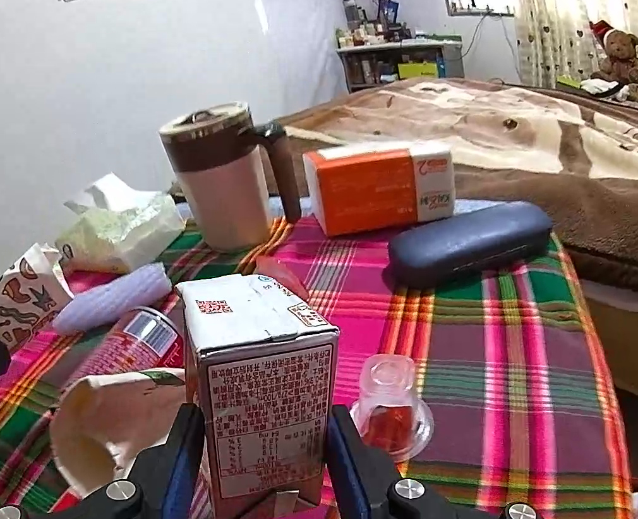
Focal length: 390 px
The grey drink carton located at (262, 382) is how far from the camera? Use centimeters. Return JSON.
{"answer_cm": 9.4}
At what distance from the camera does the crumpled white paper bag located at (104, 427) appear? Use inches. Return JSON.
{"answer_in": 5.1}
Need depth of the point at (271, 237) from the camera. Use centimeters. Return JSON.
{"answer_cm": 39.0}
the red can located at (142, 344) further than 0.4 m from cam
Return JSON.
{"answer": false}
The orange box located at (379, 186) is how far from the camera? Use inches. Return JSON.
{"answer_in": 13.1}
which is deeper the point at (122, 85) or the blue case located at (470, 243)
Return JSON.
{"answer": "point at (122, 85)"}
